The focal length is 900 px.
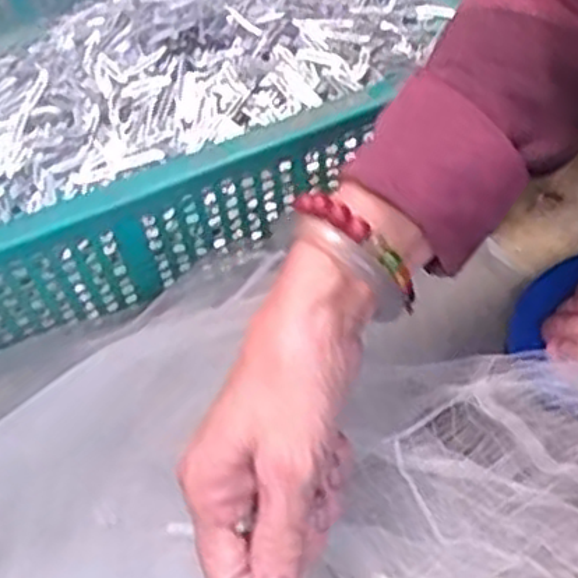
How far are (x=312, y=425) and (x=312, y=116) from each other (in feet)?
0.626

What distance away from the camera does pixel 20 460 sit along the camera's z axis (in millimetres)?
448

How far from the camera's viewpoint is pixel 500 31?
35.9 cm

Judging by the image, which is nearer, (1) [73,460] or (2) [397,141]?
(2) [397,141]

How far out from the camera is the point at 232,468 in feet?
1.112

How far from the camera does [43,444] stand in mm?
449

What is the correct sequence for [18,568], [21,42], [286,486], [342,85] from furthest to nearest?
[21,42], [342,85], [18,568], [286,486]

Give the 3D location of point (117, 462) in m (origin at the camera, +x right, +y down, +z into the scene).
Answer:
(-0.082, 0.083, 0.446)

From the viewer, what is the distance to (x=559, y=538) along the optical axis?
36.5cm

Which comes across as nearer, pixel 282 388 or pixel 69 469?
pixel 282 388

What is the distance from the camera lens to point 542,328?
478mm

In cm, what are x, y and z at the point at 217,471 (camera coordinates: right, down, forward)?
(-2.6, 6.6, 33.7)

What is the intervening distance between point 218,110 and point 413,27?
0.178m

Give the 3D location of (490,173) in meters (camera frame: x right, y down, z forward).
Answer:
(0.085, -0.048, 0.369)

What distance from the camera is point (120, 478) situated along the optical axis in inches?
17.53

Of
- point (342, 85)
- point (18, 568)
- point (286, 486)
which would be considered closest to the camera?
point (286, 486)

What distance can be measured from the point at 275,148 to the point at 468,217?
129mm

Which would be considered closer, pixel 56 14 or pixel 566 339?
pixel 566 339

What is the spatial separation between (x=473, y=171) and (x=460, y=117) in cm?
2.3

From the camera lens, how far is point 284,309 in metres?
0.345

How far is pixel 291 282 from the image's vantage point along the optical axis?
350 millimetres

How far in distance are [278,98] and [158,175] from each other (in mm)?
189

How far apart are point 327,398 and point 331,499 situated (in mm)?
51
